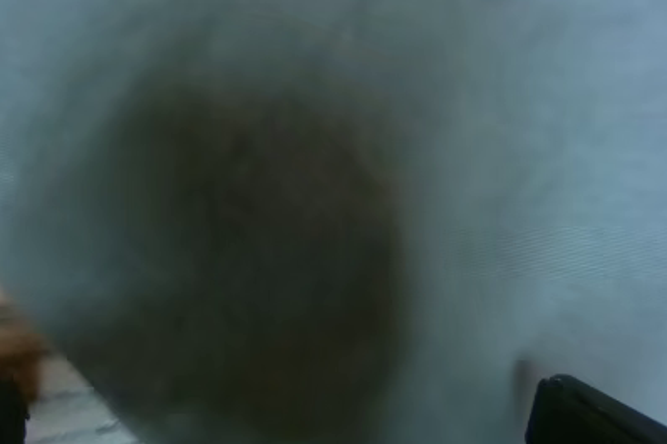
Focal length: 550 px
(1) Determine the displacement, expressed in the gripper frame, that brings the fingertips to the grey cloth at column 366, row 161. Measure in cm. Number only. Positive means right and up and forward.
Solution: [1.7, 3.5, 2.7]
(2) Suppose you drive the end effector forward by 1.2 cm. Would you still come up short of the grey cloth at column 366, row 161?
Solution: yes
